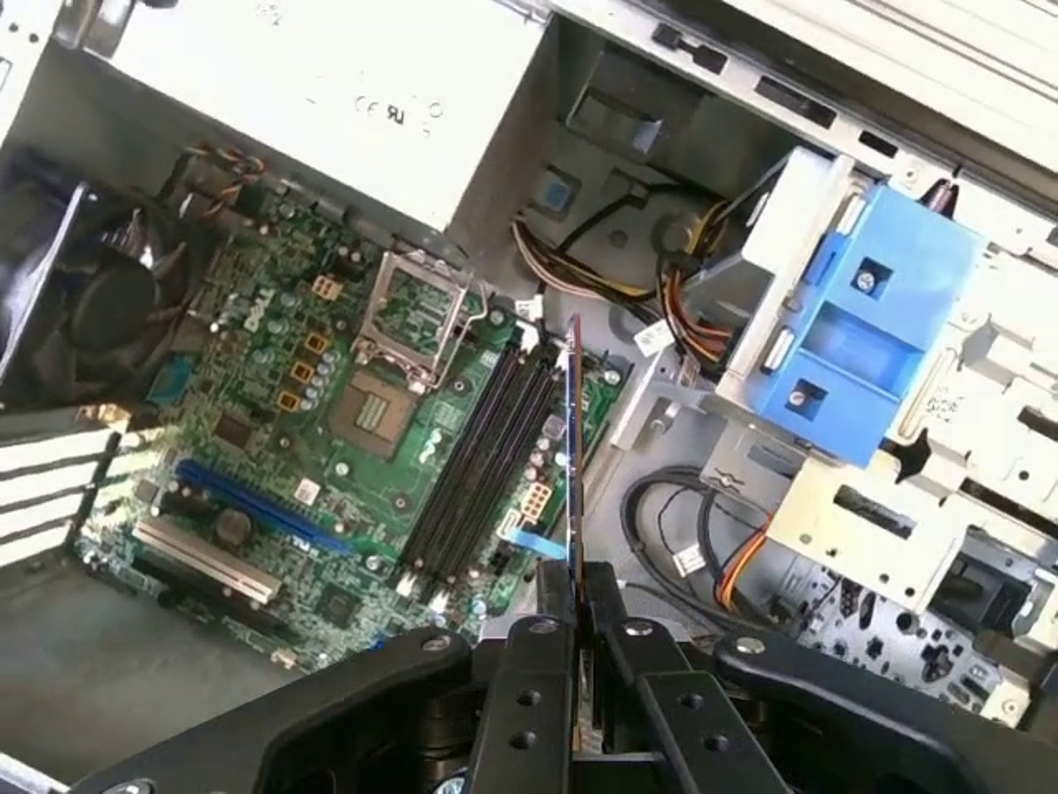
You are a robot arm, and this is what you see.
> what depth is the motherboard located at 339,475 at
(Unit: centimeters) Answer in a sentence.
The distance from the camera to the motherboard located at 339,475 is 37.2 cm.
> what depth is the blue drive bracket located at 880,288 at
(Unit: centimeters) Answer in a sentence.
The distance from the camera to the blue drive bracket located at 880,288 is 20.8 cm.
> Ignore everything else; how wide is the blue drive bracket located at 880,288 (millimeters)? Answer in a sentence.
To grasp the blue drive bracket located at 880,288, the gripper must open about 45 mm.
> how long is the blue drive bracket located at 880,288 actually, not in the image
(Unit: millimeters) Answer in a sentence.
Taking its longest dimension, the blue drive bracket located at 880,288 measures about 81 mm.
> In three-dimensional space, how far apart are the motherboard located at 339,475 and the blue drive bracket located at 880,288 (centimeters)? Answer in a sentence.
distance from the motherboard located at 339,475 to the blue drive bracket located at 880,288 is roughly 28.6 cm
